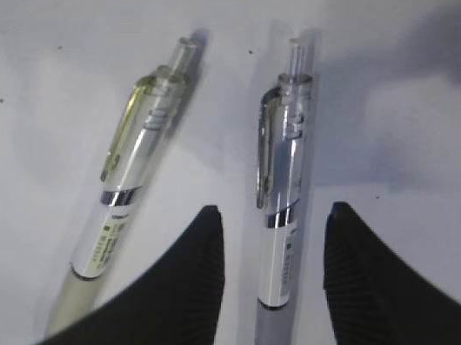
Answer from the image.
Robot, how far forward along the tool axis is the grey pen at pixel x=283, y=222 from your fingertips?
1.8 cm
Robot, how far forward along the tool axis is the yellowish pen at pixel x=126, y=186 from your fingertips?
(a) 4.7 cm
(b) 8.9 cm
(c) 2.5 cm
(c)
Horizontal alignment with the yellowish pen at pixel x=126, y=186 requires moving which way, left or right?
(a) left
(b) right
(a)
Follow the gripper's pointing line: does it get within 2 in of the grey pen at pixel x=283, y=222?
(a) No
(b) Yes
(b)
